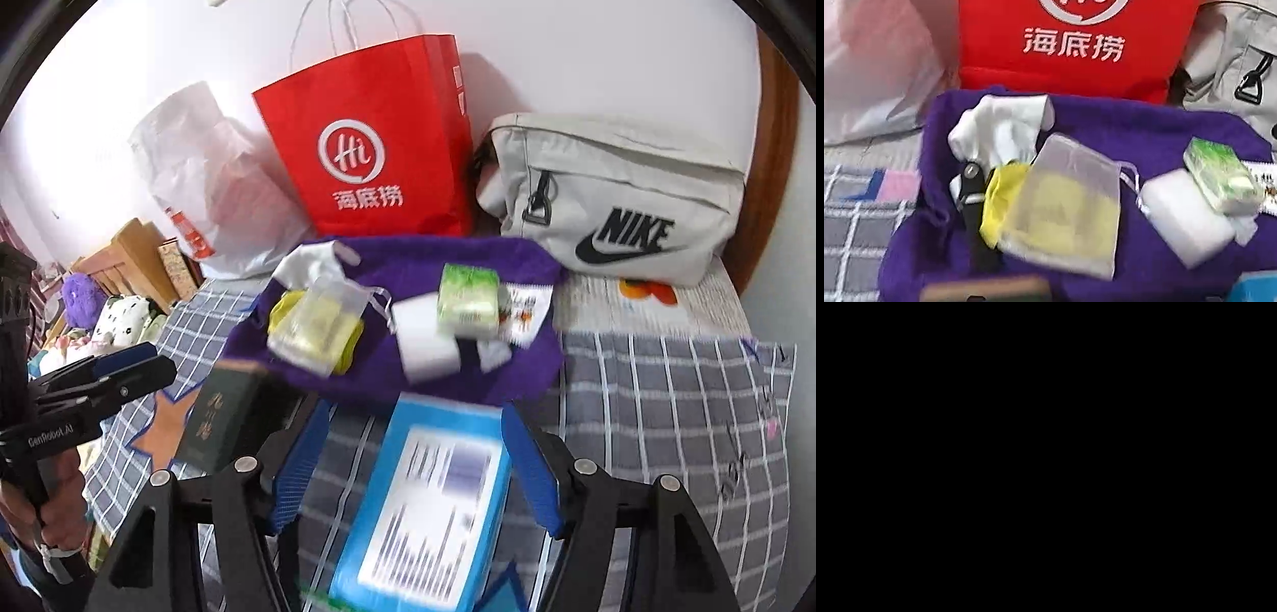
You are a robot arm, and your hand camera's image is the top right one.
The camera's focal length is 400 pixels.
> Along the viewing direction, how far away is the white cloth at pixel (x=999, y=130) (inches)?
12.9in.
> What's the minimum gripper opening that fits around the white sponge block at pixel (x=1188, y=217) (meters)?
0.050m.
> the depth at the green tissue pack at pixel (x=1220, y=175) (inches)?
13.1in.
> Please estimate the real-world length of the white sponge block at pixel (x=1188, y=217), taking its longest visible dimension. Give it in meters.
0.083m.
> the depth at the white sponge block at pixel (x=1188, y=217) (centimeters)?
32.2cm.
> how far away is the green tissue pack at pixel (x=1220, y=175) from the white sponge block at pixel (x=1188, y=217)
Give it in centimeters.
4.9cm.
